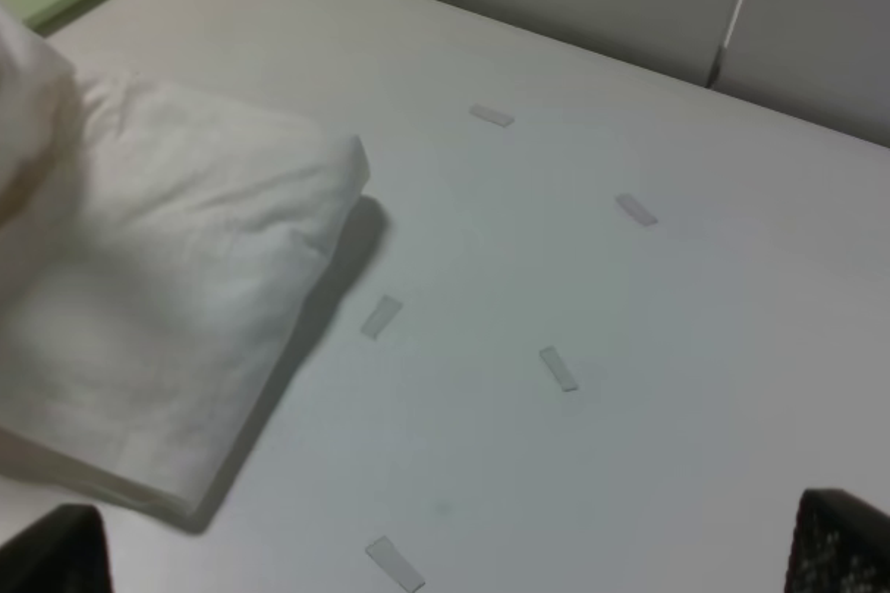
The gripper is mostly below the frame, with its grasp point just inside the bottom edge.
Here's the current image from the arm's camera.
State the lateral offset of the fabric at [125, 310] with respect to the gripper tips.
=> 13.7 centimetres left
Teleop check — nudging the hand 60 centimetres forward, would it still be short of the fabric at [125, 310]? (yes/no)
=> No
